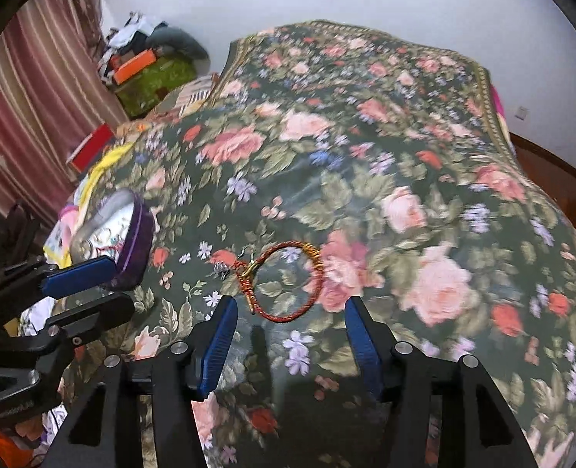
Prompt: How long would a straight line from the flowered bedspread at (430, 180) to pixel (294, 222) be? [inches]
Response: 4.6

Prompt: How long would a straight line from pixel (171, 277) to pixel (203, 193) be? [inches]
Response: 3.2

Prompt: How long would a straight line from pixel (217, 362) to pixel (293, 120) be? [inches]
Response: 9.2

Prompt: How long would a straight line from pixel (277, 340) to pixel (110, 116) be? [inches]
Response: 76.0

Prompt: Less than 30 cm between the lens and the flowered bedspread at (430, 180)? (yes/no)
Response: Yes.

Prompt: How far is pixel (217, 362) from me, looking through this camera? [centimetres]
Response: 7.8

